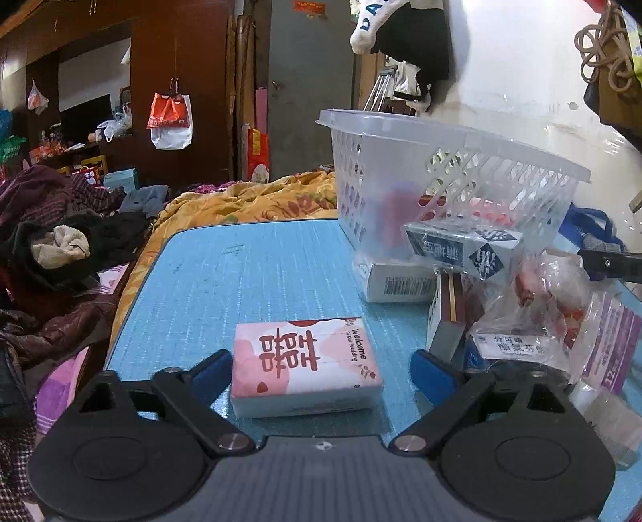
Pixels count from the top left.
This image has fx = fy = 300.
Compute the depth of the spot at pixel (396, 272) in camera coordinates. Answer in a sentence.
The camera sees the spot at pixel (396, 272) at a depth of 200 mm.
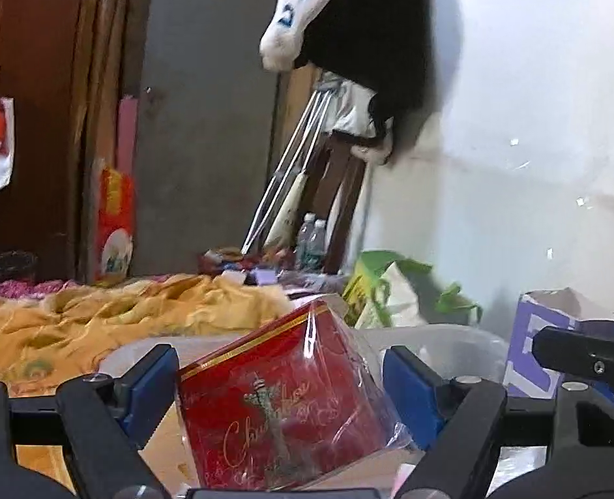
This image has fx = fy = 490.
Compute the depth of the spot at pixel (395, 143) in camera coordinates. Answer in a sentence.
The camera sees the spot at pixel (395, 143) at a depth of 1449 mm.
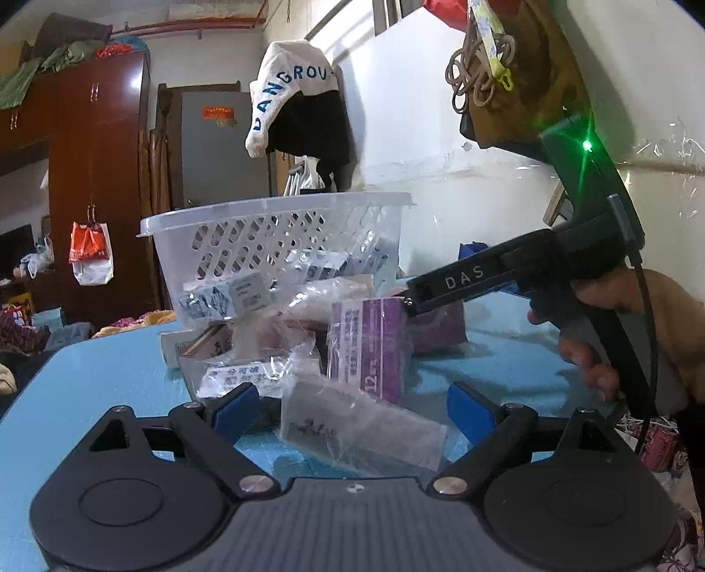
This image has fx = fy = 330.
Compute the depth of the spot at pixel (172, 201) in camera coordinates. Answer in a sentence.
The camera sees the spot at pixel (172, 201) at a depth of 2316 mm.
